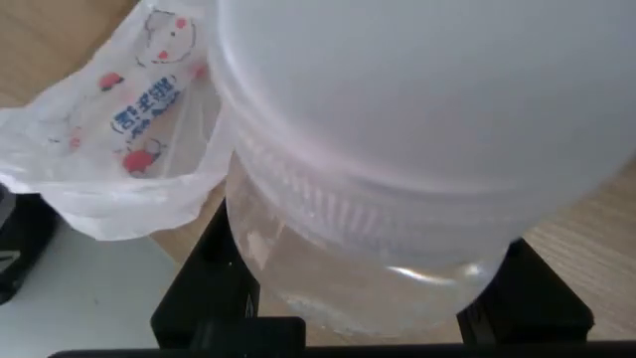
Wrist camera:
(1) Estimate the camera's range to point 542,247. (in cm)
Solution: 23.9 cm
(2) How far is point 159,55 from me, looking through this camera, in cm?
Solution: 39.6 cm
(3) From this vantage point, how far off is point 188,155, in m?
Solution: 0.408 m
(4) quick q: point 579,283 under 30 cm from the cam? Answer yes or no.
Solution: yes
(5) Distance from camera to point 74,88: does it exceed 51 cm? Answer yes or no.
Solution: no
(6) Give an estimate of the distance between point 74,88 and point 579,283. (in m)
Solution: 0.492 m
